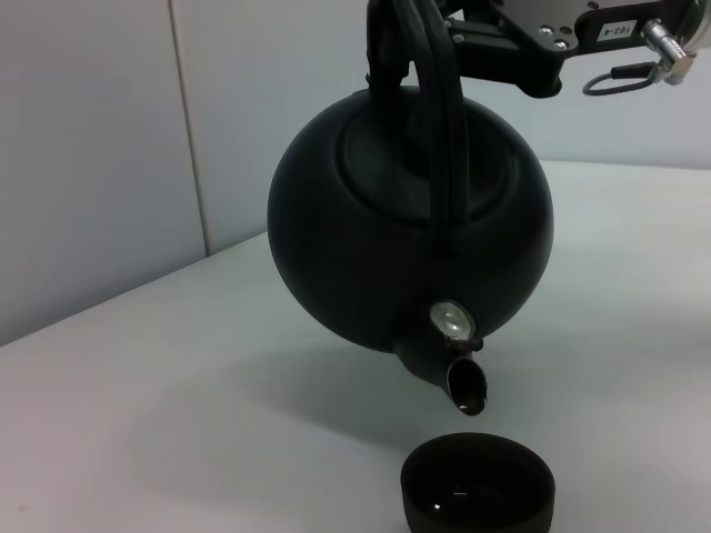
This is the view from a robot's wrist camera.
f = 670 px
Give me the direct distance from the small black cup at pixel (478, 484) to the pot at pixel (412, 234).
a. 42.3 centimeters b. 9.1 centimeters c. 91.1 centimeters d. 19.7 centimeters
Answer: b
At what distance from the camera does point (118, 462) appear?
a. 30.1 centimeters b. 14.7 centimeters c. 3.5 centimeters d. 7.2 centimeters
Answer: a
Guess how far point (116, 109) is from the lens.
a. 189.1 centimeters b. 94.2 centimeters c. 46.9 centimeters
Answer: c
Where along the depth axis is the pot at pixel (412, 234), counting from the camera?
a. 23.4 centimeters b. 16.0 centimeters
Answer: a
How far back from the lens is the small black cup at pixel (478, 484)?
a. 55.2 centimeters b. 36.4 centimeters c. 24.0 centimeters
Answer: c
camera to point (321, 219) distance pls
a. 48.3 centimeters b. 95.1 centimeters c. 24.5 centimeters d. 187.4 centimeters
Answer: c
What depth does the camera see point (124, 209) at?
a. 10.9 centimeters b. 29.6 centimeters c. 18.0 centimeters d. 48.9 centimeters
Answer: d
